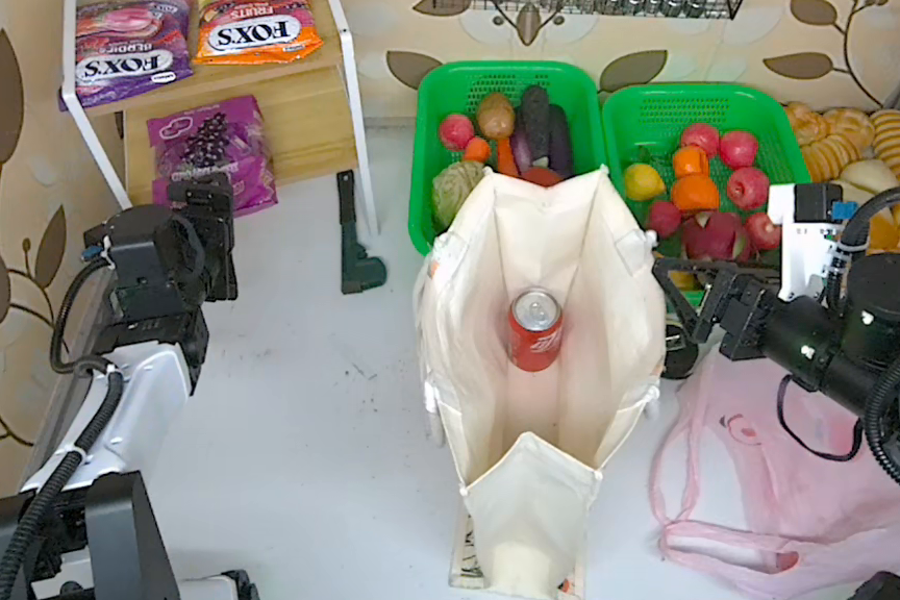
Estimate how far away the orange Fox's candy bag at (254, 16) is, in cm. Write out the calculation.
Actual span ≈ 12.4 cm
Endpoints: (196, 24), (311, 8)
Apparent span = √((311 - 196)² + (24 - 8)²) = 116 px
Focal length ≈ 770 px
Depth = focal length × actual span / apparent span = 770 × 12.4 / 116 = 82.3 cm
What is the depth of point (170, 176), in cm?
86.5
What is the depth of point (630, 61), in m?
1.17
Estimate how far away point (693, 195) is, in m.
1.07
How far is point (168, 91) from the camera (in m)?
0.80
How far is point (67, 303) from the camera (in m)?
0.79
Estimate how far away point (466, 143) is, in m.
1.15
